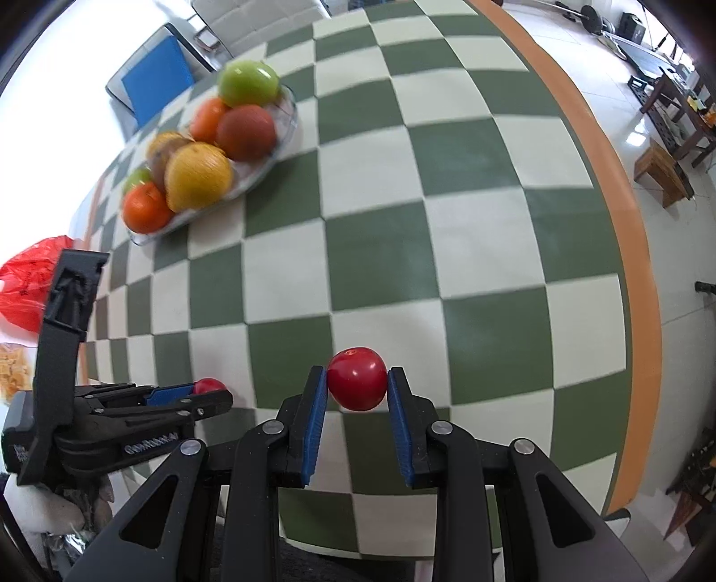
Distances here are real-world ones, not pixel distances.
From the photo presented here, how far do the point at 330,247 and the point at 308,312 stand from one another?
0.172 ft

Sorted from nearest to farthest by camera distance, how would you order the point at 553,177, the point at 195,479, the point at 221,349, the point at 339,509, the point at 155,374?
the point at 195,479 → the point at 553,177 → the point at 339,509 → the point at 221,349 → the point at 155,374

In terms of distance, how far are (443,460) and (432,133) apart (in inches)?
8.92

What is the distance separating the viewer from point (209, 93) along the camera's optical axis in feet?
0.950

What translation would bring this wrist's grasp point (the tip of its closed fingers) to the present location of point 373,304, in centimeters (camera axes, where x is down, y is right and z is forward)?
(-3.6, 1.1, 6.5)

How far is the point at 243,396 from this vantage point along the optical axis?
22.0 centimetres

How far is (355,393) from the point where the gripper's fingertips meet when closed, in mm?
10

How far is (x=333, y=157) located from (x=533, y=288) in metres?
0.190

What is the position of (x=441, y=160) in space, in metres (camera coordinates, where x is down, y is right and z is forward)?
(-0.112, 0.067, 0.187)

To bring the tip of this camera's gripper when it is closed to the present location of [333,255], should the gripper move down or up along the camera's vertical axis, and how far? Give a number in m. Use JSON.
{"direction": "up", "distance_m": 0.073}

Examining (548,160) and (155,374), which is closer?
(548,160)

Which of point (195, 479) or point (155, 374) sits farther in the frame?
point (155, 374)

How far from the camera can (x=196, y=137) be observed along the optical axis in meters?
0.213

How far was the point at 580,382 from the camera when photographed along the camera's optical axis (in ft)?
0.478

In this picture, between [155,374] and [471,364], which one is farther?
[155,374]

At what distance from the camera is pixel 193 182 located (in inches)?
7.03

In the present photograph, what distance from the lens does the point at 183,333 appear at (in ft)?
0.813

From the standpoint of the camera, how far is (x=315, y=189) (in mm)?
215

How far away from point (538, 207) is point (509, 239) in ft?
0.125

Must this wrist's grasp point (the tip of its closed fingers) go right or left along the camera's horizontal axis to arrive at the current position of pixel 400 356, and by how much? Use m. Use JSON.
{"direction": "right", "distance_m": 0.030}

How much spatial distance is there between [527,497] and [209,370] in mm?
263

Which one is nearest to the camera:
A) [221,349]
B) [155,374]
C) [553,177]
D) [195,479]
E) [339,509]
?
[195,479]

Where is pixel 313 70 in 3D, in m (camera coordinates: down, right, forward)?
(-0.272, -0.048, 0.234)

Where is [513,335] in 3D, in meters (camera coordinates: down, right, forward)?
(0.022, 0.107, 0.165)

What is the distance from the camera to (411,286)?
7.39 inches

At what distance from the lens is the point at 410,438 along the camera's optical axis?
72mm

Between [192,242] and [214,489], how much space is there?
10.46 inches
